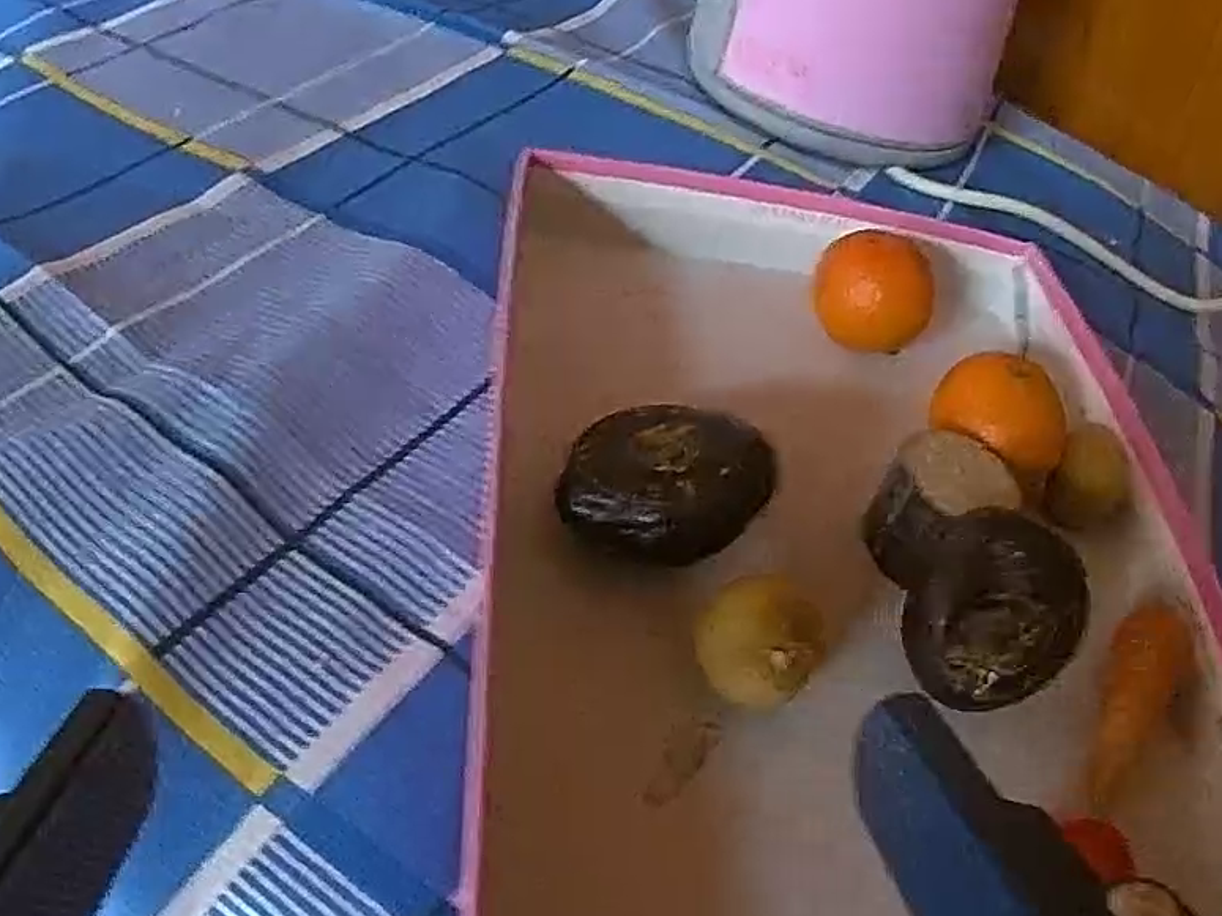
> Scanning the photo from top to bottom, do you reach the carrot before the cut dark fruit at <940, 505>?
(A) no
(B) yes
A
> If the cut dark fruit at <940, 505> were nudged toward the picture's centre line, which way would it travel, left or right?
(A) right
(B) left
B
> Putting the dark avocado and the carrot in a lunchbox without changing their sideways order in the image, on which side does the carrot end up: left or right?
(A) left
(B) right
B
> Suppose the dark avocado gets towed away from the carrot. Which side of the dark avocado is at the front, right or left?
(A) left
(B) right
A
> If y grows downward from the top of the photo, does the dark avocado have a smaller y than the yellowish small fruit at <760, 640>?
(A) yes
(B) no
A
